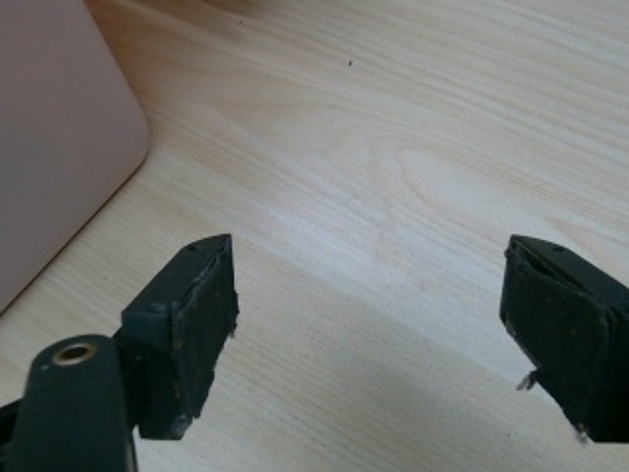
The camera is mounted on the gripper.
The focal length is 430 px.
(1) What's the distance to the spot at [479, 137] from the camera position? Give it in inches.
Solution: Approx. 7.6 in
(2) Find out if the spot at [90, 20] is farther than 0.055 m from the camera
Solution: Yep
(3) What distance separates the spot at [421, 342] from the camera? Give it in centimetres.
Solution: Approx. 15.5 cm
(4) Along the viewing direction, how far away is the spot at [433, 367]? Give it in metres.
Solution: Approx. 0.151 m
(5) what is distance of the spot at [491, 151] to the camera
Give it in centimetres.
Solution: Approx. 19.0 cm
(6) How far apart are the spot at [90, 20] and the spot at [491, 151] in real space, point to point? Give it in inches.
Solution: Approx. 6.4 in
